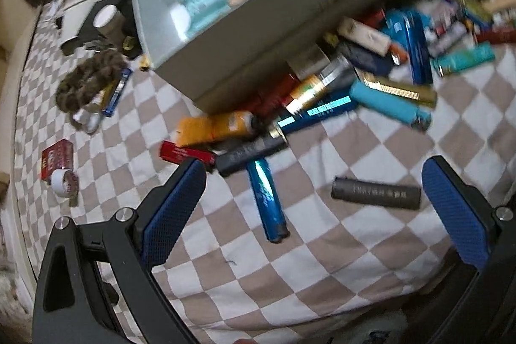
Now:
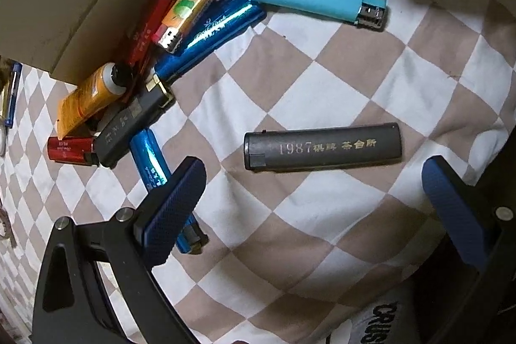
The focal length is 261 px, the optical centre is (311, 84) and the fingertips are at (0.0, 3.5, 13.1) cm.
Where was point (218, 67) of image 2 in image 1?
[323, 134]
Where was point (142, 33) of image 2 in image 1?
[270, 96]
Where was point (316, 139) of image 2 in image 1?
[374, 187]
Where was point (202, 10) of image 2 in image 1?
[320, 96]
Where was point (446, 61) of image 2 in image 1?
[458, 156]
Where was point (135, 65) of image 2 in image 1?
[263, 116]
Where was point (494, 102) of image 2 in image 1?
[485, 186]
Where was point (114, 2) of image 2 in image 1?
[255, 70]
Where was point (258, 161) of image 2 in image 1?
[339, 193]
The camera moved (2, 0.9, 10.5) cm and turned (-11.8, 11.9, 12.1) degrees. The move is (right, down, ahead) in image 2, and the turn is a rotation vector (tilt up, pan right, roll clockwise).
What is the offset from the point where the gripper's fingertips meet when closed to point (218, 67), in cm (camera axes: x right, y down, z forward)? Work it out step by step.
Match in image 1: (323, 134)
Lens distortion: too large to triangulate
Depth ≈ 15.0 cm
Right of the camera ≈ -5.7 cm
Down from the camera ≈ -1.0 cm
Offset = (right, down, depth) - fingertips = (-5.7, -1.0, 15.0) - (0.0, 3.5, 13.1) = (-5.7, -4.5, 1.9) cm
Would the fingertips close on that exact spot? no
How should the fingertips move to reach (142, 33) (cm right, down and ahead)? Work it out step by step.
Match in image 1: (270, 96)
Lens distortion: too large to triangulate
Depth ≈ 14.6 cm
Right of the camera ≈ -11.4 cm
Down from the camera ≈ -3.4 cm
Offset = (right, down, depth) - fingertips = (-11.4, -3.4, 14.6) - (0.0, 3.5, 13.1) = (-11.4, -6.9, 1.5) cm
Would the fingertips close on that exact spot? no
